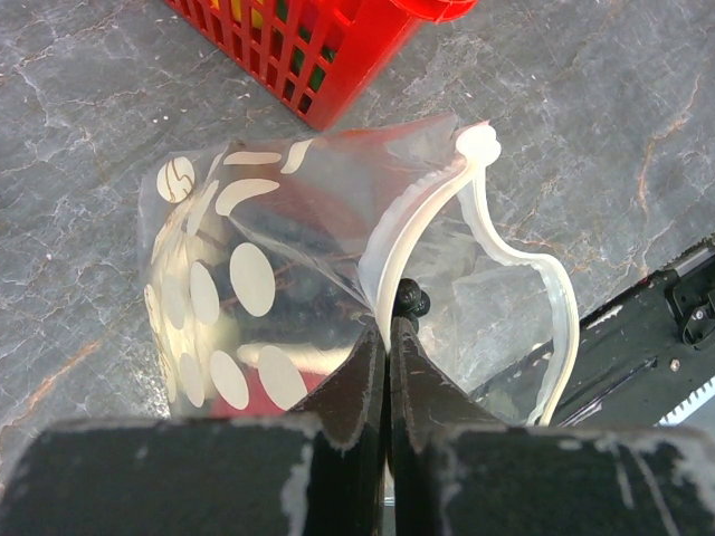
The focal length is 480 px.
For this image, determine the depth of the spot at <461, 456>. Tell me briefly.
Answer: 0.03 metres or so.
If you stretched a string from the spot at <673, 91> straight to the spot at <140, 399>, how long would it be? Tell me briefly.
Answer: Approximately 0.57 metres.
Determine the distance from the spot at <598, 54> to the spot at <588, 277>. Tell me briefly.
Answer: About 0.22 metres, straight-line.
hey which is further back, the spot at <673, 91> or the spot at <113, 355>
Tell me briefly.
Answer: the spot at <673, 91>
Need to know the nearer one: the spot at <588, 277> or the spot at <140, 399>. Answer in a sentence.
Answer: The spot at <140, 399> is closer to the camera.
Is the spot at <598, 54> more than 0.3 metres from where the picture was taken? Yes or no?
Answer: yes
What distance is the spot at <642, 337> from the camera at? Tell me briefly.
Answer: Looks like 0.43 metres.
